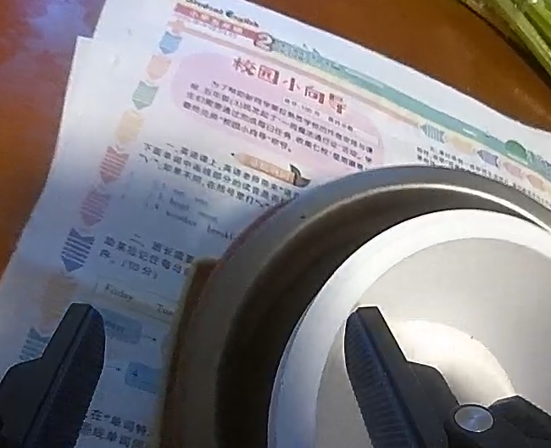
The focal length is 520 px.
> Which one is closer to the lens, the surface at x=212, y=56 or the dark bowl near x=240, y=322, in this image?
The dark bowl near x=240, y=322.
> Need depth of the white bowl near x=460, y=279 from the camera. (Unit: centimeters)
14.8 centimeters.
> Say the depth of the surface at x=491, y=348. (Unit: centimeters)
15.9 centimeters.
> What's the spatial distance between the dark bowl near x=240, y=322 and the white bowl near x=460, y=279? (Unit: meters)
0.065 meters.
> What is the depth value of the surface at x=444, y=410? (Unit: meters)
0.085 meters.
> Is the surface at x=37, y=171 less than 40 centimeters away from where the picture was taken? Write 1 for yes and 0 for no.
1
